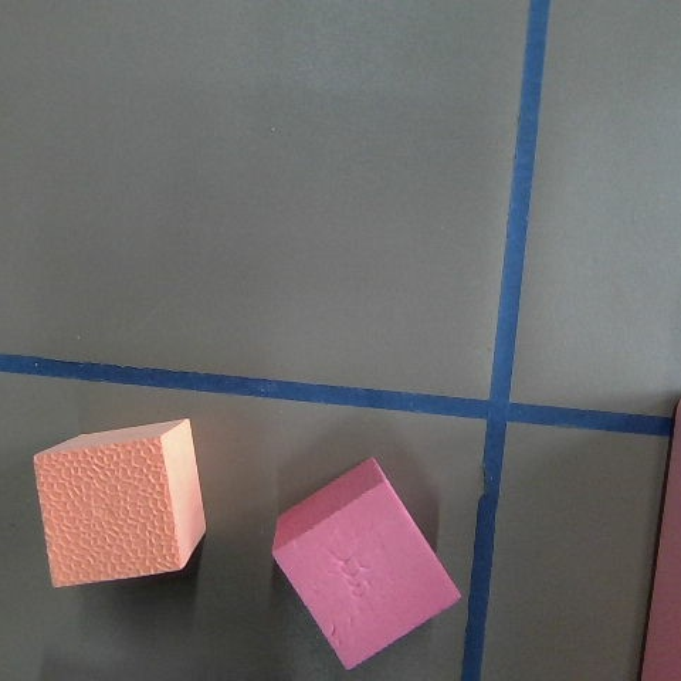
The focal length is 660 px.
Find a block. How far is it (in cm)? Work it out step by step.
Position in the image: (351, 549)
Opposite edges: (315, 494), (403, 633)
Apparent size = sqrt((403 - 315)^2 + (633 - 494)^2) = 165 px
Actual size: about 7.5 cm
Depth = focal length * actual size / apparent size = 660 * 7.5 / 165 = 30.0 cm
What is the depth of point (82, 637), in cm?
35.4
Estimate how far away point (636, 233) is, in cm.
33.4
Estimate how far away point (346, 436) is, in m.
0.34
